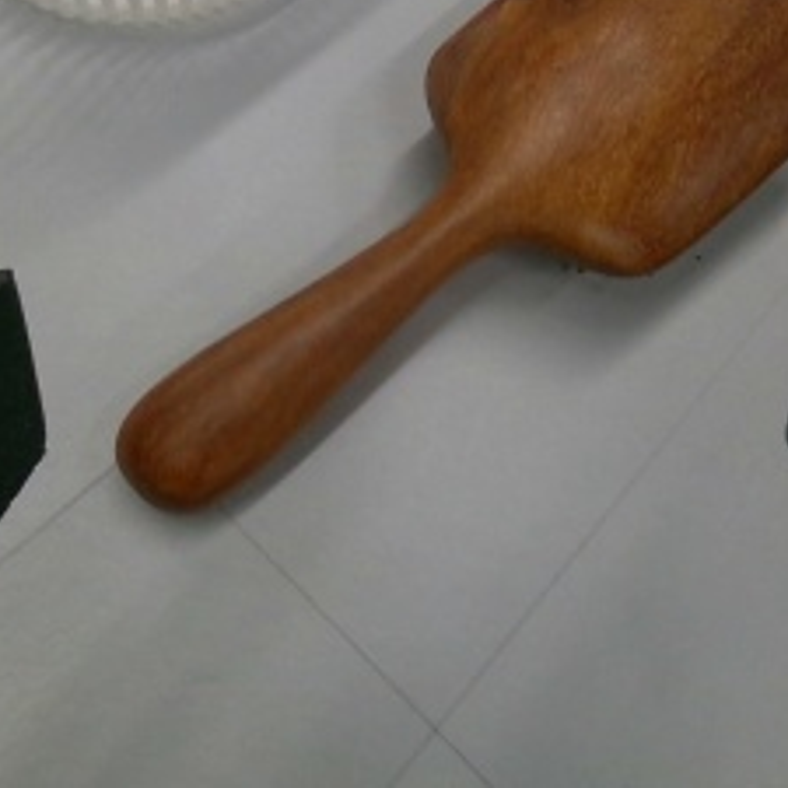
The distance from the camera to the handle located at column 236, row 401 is 16.6 cm.
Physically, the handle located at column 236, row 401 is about 9.8 cm in length.
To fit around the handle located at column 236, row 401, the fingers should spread 2.3 cm.
